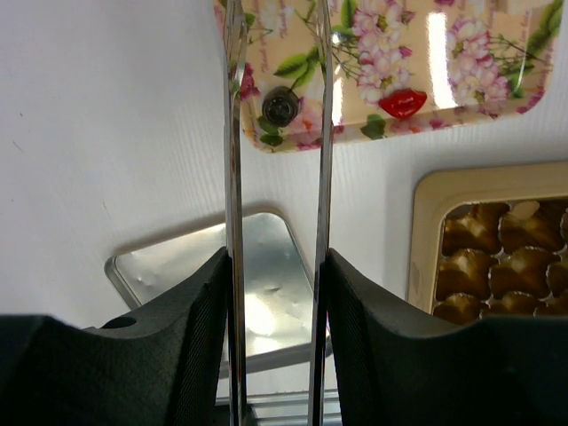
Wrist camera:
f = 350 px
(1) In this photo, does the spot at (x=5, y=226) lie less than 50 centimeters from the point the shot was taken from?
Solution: yes
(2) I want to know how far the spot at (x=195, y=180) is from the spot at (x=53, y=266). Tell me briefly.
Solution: ~18.2 centimeters
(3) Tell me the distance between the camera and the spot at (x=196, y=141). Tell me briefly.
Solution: Around 27.7 centimeters.
